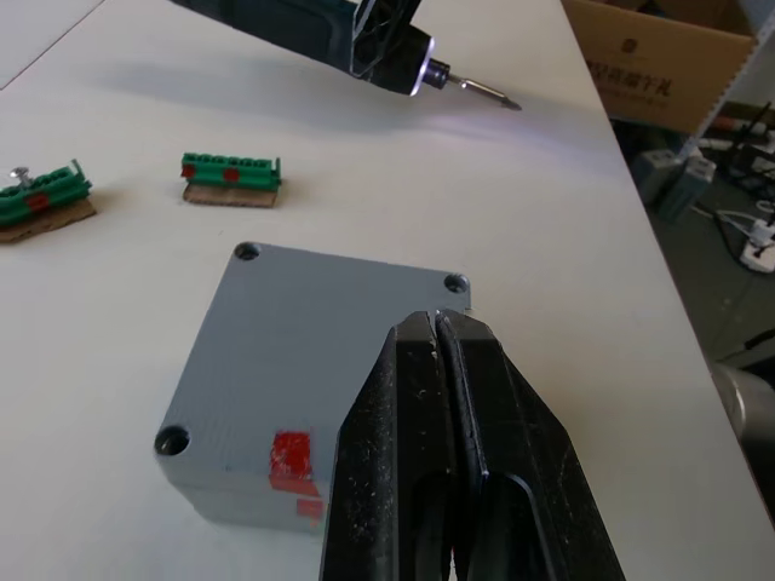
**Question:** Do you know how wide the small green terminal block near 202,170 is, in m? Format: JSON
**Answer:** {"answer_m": 0.015}

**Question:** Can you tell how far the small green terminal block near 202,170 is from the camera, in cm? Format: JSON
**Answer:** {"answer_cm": 23.5}

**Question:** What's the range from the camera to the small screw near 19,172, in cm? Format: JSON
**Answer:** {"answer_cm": 20.4}

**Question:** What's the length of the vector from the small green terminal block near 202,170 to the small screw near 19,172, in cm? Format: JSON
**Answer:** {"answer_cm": 7.5}

